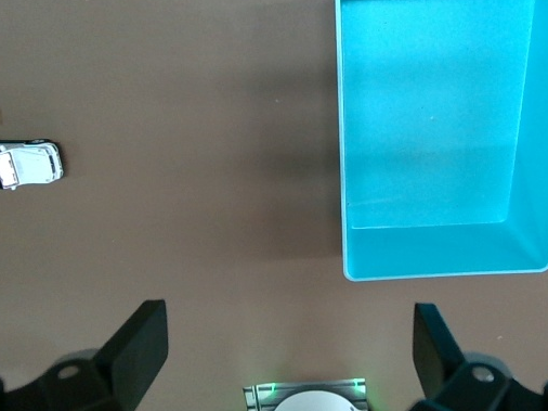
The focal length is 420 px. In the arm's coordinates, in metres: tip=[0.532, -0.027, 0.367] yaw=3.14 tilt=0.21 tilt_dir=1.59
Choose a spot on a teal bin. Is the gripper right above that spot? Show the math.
Teal bin: at (462, 69)
Going straight down, the gripper lands at: (308, 112)
Error right in the picture: about 0.185 m
Error up in the picture: about 0.049 m
Picture right, in the arm's axes = (cos(yaw), sin(yaw)) = (cos(3.14), sin(3.14)) = (-1.000, 0.002)
Picture up, in the arm's axes = (-sin(yaw), cos(yaw)) = (-0.002, -1.000)
Move = error right * picture right + error up * picture up = 0.185 * (-1.000, 0.002) + 0.049 * (-0.002, -1.000) = (-0.185, -0.049) m
New position = tip + move = (0.532, -0.027) + (-0.185, -0.049) = (0.347, -0.076) m
Length of the move = sqrt((-0.185)^2 + (-0.049)^2) = 0.191 m
Lined up (within 0.02 m)? 0.191 >= 0.02, so no
